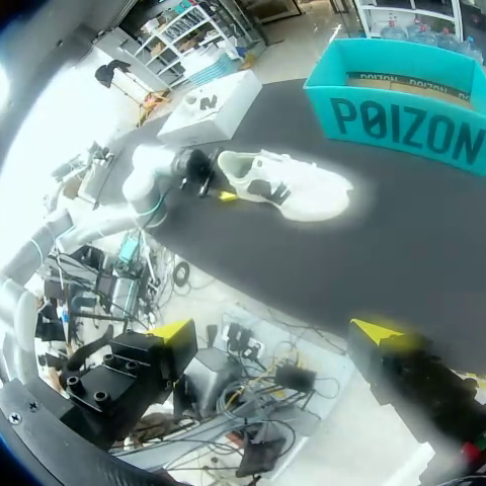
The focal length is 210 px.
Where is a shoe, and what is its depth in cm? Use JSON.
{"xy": [309, 192], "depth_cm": 36.6}
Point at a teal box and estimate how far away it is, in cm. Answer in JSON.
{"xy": [435, 129], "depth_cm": 25.9}
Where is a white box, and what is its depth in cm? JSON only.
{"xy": [190, 126], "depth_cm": 58.8}
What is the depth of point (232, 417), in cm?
76.4
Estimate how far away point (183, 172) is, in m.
0.471
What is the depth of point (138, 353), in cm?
6.7
